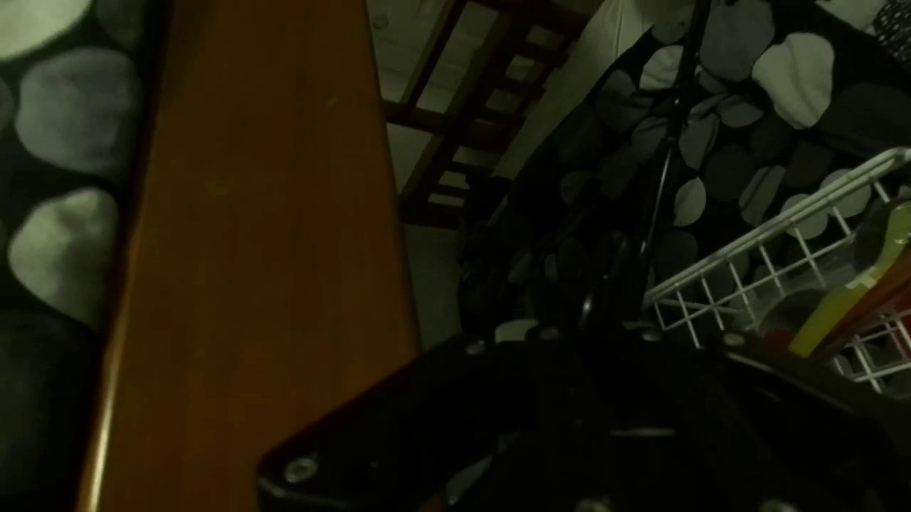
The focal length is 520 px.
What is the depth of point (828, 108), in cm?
59.2
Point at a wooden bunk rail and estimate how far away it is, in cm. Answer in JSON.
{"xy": [271, 249], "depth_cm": 17.3}
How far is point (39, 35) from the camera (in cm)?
17.3
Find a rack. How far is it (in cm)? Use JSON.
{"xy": [776, 225], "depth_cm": 36.7}
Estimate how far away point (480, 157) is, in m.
1.450
